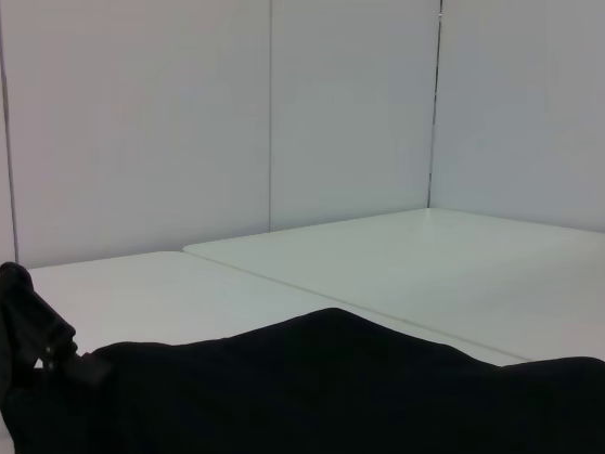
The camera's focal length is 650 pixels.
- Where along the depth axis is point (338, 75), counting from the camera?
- 111.3 cm
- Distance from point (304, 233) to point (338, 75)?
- 27.8 cm
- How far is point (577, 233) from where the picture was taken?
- 109.4 cm
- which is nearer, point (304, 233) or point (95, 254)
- point (95, 254)
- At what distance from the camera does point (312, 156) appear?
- 111.3 cm
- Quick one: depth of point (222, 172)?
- 99.9 cm
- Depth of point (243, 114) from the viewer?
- 100.2 cm
